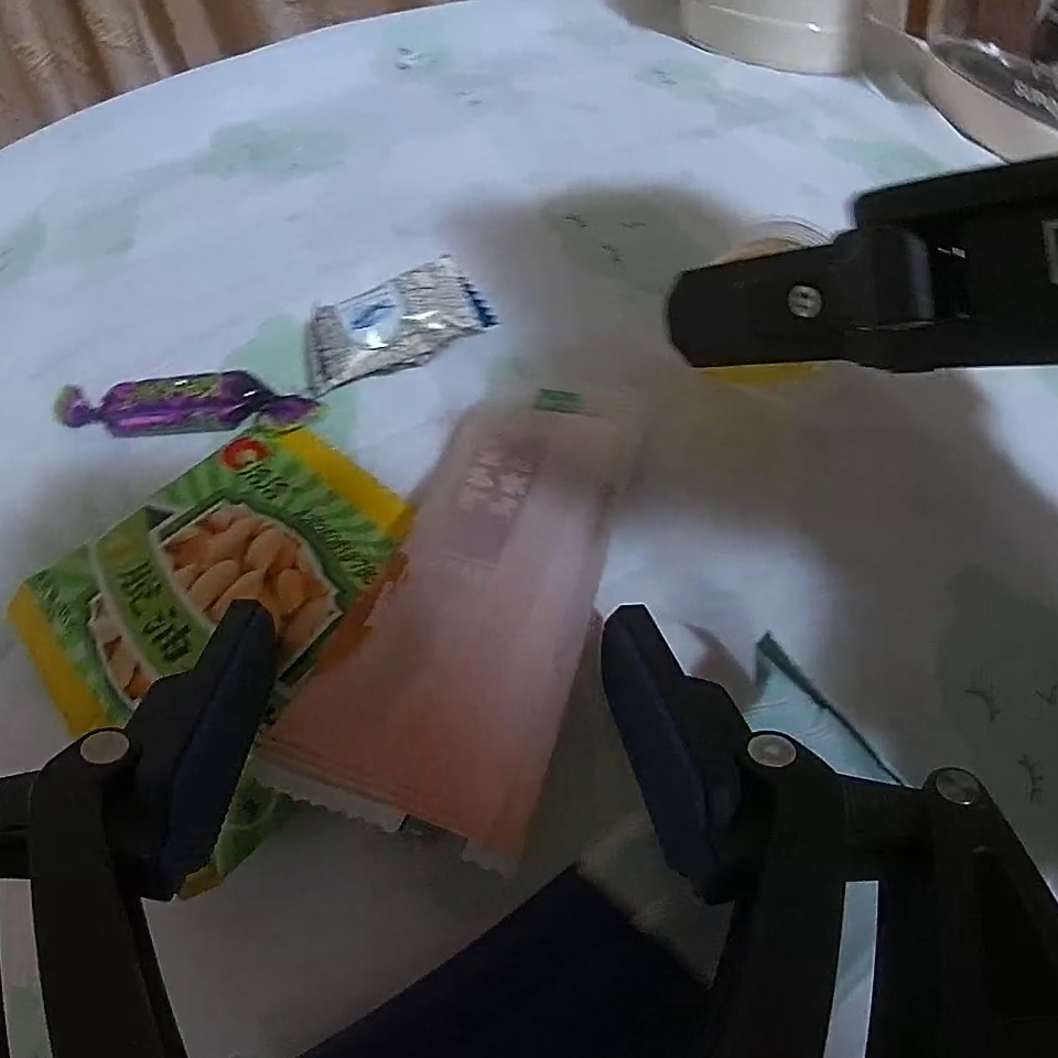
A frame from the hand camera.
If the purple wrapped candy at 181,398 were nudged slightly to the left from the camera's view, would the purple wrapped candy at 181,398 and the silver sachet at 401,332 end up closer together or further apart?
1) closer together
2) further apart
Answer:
2
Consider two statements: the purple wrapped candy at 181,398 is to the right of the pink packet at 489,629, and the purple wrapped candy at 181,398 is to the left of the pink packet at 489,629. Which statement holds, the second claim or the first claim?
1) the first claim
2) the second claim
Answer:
2
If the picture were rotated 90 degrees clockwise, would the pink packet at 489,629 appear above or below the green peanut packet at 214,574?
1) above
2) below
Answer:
2
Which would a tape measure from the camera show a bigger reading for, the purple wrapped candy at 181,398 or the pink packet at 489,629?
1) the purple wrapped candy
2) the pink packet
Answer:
1
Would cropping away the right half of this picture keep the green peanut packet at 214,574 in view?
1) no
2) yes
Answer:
2
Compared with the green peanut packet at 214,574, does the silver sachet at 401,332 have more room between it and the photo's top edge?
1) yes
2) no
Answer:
2
